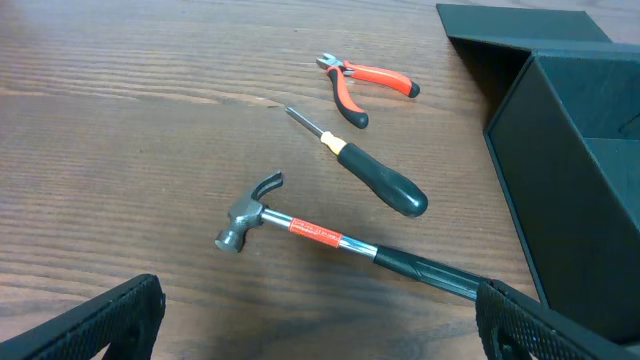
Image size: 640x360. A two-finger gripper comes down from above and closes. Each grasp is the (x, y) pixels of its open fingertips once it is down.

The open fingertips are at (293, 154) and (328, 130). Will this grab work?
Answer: No

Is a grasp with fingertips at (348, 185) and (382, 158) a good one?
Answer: Yes

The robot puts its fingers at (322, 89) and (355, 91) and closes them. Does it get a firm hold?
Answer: Yes

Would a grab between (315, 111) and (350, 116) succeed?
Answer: No

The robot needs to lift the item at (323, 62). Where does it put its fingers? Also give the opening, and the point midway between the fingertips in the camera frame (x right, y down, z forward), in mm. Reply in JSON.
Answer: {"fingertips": [[316, 79], [355, 84]], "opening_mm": 38, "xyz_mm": [13, -97, 318]}

